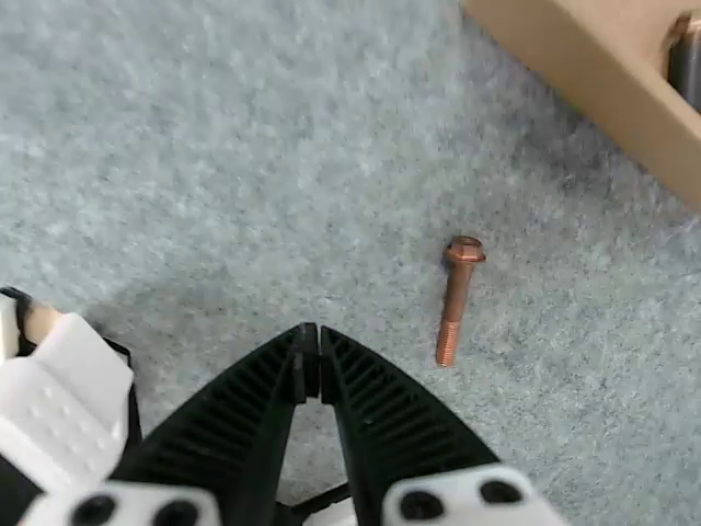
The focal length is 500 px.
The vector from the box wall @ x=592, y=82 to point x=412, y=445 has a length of 18.4cm.
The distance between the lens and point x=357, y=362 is 11.3cm.
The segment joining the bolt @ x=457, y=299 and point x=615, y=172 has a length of 11.2cm.
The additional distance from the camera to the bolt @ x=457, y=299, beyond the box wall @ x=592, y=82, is 5.8cm.
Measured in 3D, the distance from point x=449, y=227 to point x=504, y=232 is 3.2cm.
